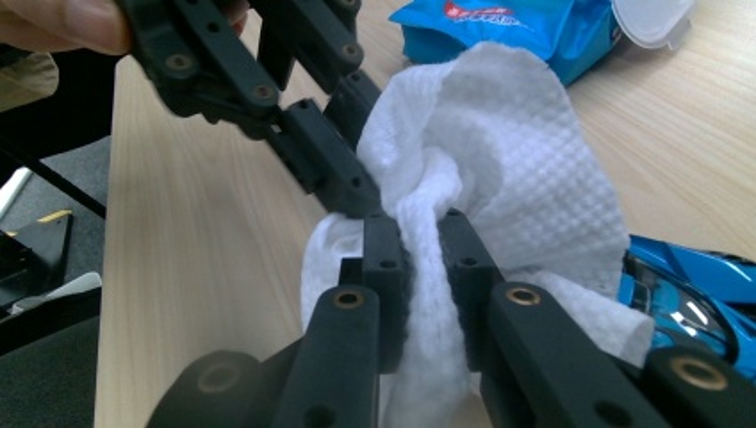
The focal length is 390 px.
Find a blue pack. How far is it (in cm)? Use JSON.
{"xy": [567, 31], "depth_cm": 21.0}
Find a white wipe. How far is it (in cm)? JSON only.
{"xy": [473, 147], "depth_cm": 9.4}
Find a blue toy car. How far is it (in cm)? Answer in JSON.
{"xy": [689, 286], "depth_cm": 12.5}
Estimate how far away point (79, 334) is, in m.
0.281
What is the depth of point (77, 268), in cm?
117.6
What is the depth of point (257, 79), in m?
0.106
